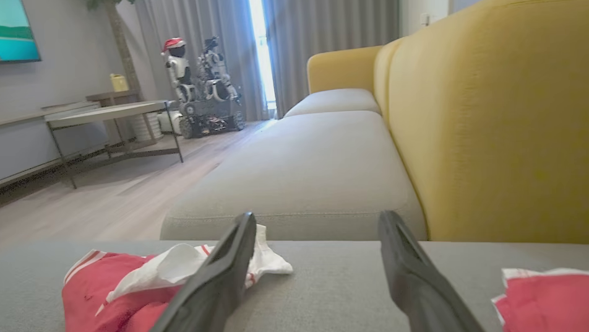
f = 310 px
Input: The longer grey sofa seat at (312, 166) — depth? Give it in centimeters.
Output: 73 cm
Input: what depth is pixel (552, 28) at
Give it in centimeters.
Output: 37 cm
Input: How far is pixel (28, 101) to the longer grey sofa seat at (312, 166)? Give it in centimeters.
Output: 283 cm
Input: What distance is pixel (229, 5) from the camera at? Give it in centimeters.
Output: 358 cm
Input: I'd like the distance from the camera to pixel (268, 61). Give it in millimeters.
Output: 3686 mm
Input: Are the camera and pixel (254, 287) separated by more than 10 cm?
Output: yes
